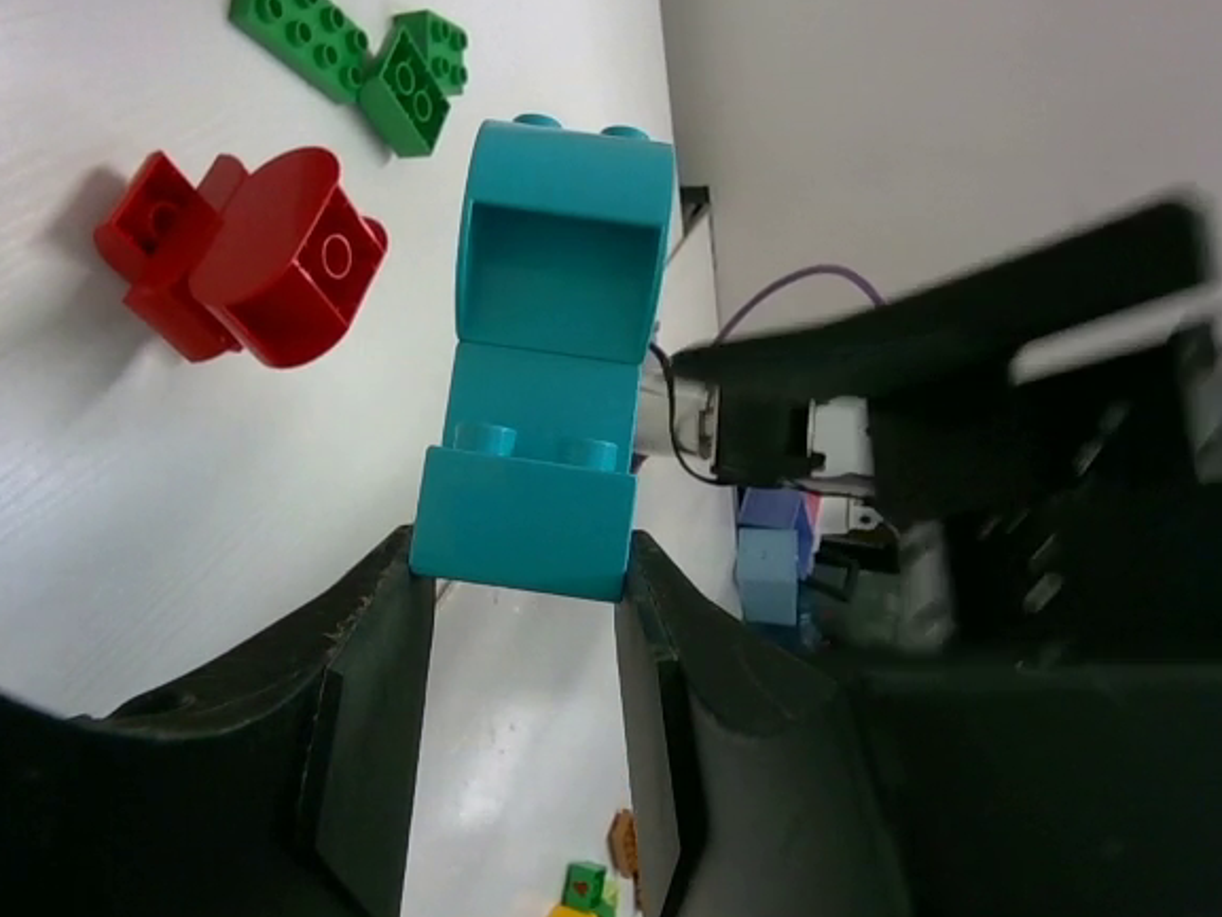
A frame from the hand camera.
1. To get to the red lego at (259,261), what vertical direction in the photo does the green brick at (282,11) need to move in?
down
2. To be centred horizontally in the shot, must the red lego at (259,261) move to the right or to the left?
right
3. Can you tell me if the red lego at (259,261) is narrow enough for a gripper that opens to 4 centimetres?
No.
